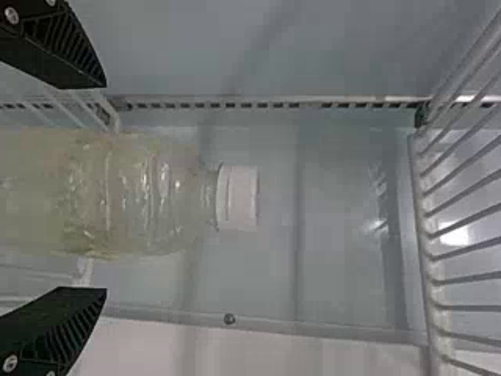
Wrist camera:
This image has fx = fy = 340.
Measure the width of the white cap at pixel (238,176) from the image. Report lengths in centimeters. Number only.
1.7
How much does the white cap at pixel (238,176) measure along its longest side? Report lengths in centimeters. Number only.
2.8
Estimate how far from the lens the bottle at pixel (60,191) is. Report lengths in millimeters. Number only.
138
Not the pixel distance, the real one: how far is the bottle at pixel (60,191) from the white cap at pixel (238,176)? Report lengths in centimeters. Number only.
7.4
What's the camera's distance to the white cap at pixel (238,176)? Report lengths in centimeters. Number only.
14.8
